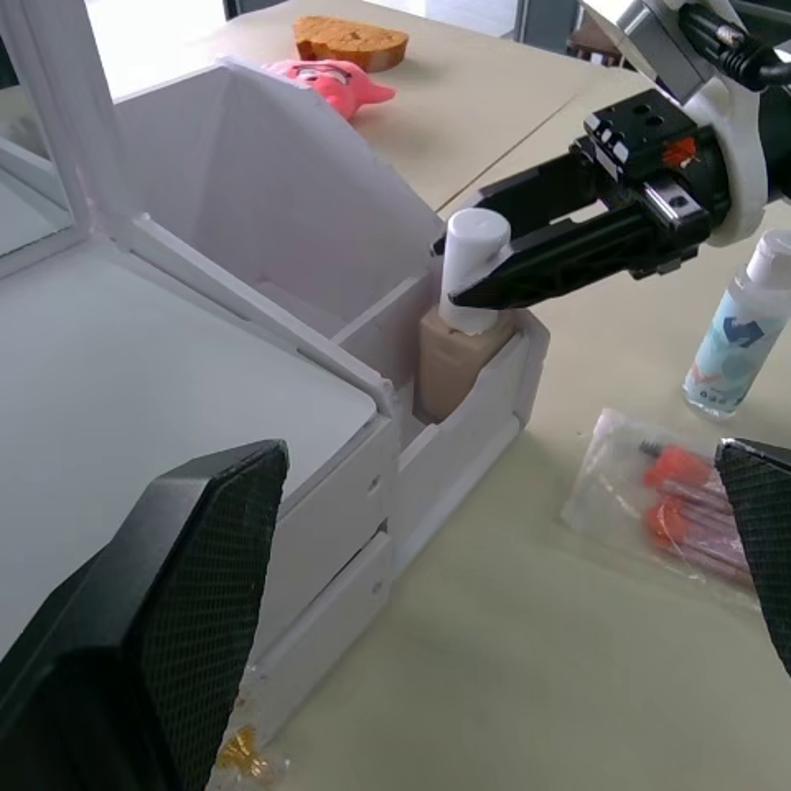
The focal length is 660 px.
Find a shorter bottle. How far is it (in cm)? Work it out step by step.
Position in the image: (762, 297)
Edge pixels: (720, 305), (777, 337)
Span in the image = sqrt((777 - 720)^2 + (337 - 305)^2) = 65 px
Real span ≈ 3.1 cm
Depth = focal length * real span / span in the image = 660 * 3.1 / 65 = 31.5 cm
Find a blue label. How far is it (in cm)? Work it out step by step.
Position in the image: (739, 338)
Edge pixels: (703, 343), (758, 369)
Span in the image = sqrt((758 - 703)^2 + (369 - 343)^2) = 61 px
Real span ≈ 2.9 cm
Depth = focal length * real span / span in the image = 660 * 2.9 / 61 = 31.4 cm
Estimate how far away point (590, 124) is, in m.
0.255
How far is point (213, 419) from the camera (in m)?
0.170
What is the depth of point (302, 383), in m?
0.181
